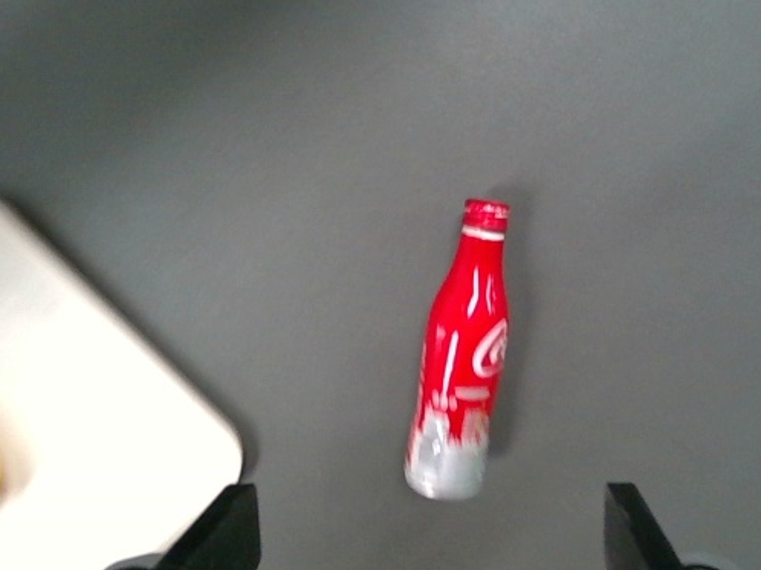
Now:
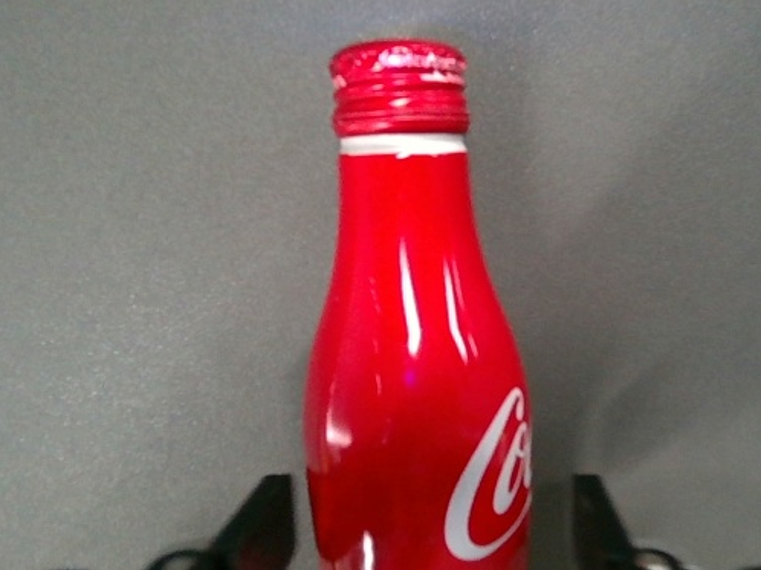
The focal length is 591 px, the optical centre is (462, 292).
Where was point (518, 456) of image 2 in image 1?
[501, 345]
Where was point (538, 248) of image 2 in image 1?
[524, 278]
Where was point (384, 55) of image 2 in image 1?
[484, 207]
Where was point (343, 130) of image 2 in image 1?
[464, 226]
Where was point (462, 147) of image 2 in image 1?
[502, 238]
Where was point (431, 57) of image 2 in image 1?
[499, 209]
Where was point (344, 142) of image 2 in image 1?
[464, 229]
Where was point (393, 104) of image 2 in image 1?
[483, 222]
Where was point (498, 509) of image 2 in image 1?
[492, 361]
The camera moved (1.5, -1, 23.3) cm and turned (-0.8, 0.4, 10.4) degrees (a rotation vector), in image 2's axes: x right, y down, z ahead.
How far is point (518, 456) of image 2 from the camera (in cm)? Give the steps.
Match in image 1: (501, 345)
Lens distortion: small
Corrected for the turn = (501, 345) rotated by (0.8, -0.4, -10.4) degrees = (505, 329)
Disparity in y = 329 - 456 = -127 px
Pixels from centre = 329 - 292 = 37 px
Depth = (focal length * move down - pixels from centre * move ahead) / disparity = (591 * (-1) - 37 * 23.3) / (-127) = (-591 - 862.1) / (-127) = -1453.1 / (-127) = 11.4 cm
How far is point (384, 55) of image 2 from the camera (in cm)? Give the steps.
Match in image 1: (484, 207)
Lens distortion: small
Corrected for the turn = (484, 207) rotated by (0.8, -0.4, -10.4) degrees = (463, 196)
Disparity in y = 196 - 55 = 141 px
Pixels from centre = 196 - 292 = -96 px
Depth = (focal length * move down - pixels from centre * move ahead) / disparity = (591 * (-1) - (-96) * 23.3) / 141 = (-591 - (-2236.8)) / 141 = 1645.8 / 141 = 11.7 cm
